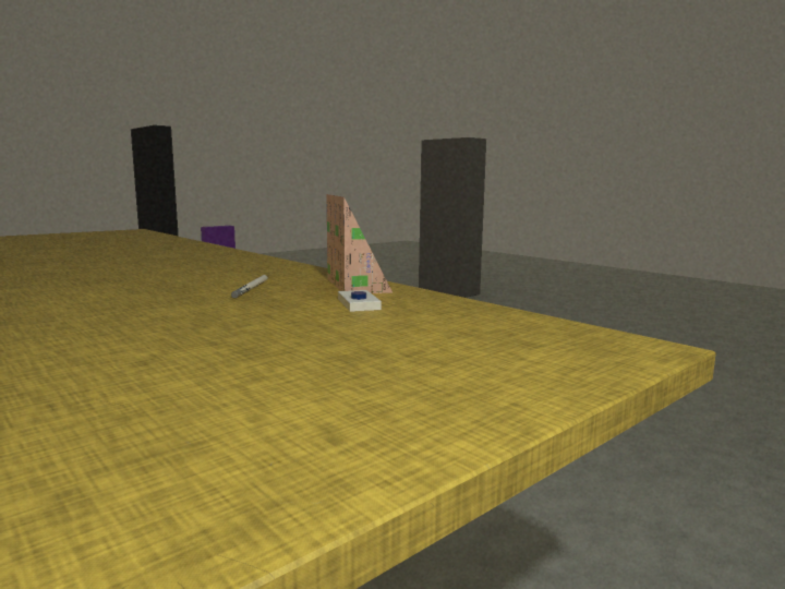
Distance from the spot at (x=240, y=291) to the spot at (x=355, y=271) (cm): 15.3 centimeters
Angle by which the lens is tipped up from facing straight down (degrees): 78 deg
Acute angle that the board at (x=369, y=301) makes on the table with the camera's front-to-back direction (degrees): 17 deg
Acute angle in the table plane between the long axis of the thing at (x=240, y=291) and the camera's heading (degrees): 5 deg
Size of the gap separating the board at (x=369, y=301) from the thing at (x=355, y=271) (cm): 2.5 centimeters
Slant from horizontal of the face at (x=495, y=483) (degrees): 90 deg
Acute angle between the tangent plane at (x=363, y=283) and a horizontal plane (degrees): 90 deg
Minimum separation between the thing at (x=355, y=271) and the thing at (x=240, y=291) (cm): 9.0 centimeters
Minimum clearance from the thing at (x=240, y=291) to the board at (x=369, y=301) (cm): 12.8 centimeters
